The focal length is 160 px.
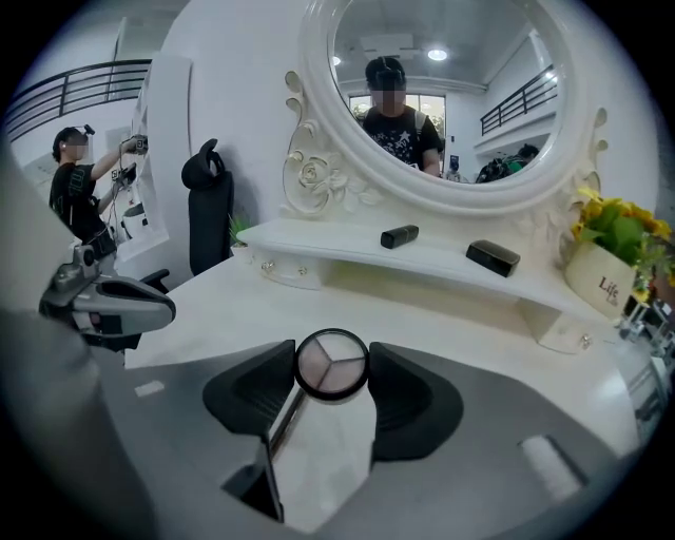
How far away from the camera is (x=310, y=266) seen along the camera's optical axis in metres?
0.249

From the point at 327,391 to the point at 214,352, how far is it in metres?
0.172

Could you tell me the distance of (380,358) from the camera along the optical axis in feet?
0.254

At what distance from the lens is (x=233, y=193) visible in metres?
0.419

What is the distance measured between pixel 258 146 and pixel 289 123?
14.5 centimetres

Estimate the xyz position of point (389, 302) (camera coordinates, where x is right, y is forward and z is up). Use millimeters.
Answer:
(84, 243, -59)

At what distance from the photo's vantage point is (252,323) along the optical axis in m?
0.206

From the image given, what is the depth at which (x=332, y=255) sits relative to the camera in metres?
0.207

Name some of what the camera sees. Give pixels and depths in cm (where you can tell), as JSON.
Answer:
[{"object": "mirror", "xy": [438, 96]}, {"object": "eyeshadow compact", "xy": [332, 366], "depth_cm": 8.9}]

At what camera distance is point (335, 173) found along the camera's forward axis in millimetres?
271

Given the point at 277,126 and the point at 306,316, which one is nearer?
the point at 306,316

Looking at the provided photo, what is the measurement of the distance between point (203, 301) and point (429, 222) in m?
0.426

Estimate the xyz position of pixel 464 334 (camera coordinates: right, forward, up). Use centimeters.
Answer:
(17.6, 17.5, -9.6)

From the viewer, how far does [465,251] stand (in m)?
0.200

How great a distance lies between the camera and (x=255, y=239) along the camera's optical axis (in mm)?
248

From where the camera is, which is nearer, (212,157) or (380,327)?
(380,327)

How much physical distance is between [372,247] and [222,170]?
72.2 cm

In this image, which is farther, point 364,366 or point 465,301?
point 465,301
